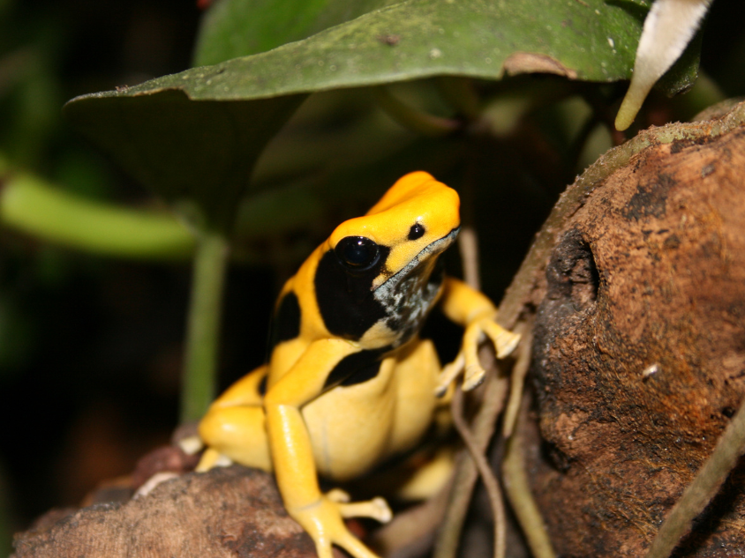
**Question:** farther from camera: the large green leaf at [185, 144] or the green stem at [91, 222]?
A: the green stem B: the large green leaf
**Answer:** A: the green stem

